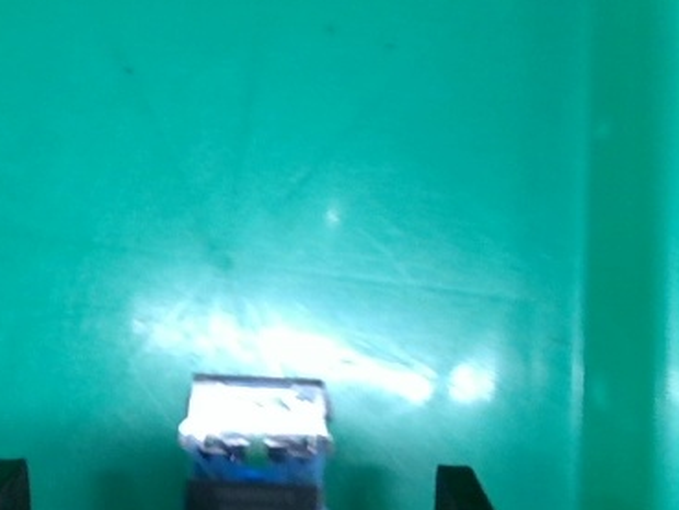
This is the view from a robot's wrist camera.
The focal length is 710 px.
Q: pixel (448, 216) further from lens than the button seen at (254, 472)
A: yep
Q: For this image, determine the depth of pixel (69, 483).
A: 19.4 cm
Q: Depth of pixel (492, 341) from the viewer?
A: 21.2 cm
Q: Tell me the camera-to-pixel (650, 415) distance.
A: 19.4 cm
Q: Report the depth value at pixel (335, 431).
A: 20.3 cm
